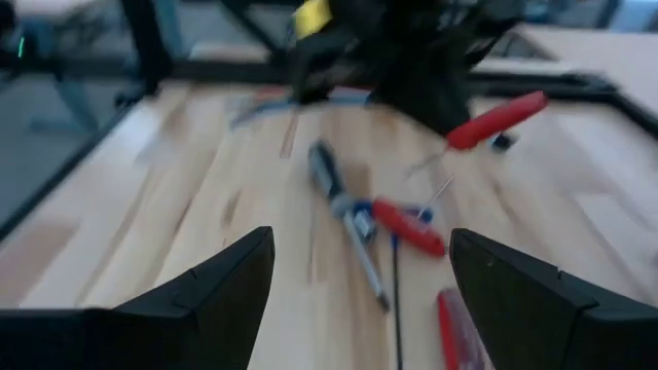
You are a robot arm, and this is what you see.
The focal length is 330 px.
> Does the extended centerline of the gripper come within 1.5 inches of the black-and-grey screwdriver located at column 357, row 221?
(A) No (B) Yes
(A)
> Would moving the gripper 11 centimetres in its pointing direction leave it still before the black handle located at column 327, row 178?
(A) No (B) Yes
(B)
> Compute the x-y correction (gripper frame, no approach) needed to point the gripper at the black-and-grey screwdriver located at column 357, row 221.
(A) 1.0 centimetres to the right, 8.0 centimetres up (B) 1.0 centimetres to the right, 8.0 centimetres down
(B)
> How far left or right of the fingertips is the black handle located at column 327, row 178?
1.7 centimetres to the left
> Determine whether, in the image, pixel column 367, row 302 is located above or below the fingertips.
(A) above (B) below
(B)
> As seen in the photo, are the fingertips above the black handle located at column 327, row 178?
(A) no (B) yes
(A)
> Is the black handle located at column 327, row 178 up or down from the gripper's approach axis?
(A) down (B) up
(A)
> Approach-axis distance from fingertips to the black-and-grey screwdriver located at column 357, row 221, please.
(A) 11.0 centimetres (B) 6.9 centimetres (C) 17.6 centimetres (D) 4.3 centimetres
(C)
